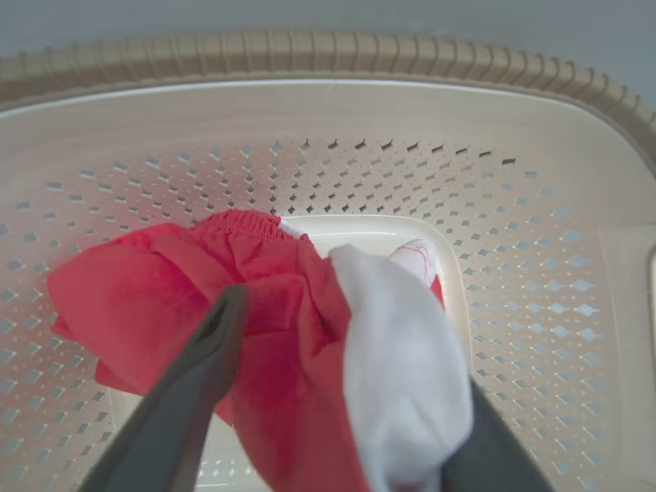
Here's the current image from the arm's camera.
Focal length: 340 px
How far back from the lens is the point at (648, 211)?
12.2 centimeters
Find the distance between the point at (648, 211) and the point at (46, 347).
26.9 centimeters
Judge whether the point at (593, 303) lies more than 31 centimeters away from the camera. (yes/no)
no
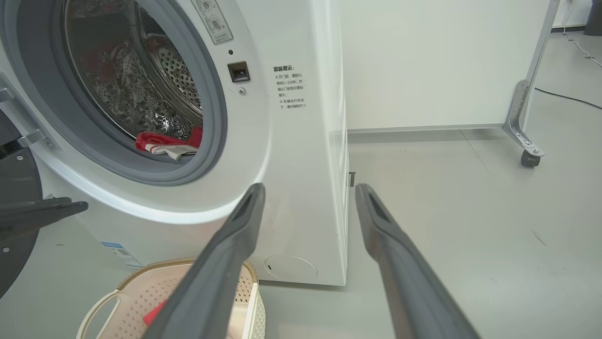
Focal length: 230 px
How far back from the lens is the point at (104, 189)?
43.0 centimeters
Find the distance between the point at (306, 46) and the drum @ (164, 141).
38.0 centimeters
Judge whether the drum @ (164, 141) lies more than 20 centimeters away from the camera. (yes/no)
yes
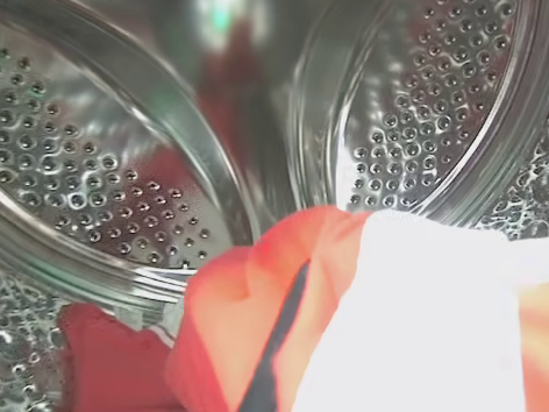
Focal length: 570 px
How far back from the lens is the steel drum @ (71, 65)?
44.0 centimeters
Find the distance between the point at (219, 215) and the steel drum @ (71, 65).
15.4 centimeters
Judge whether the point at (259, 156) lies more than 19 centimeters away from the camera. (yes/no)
yes
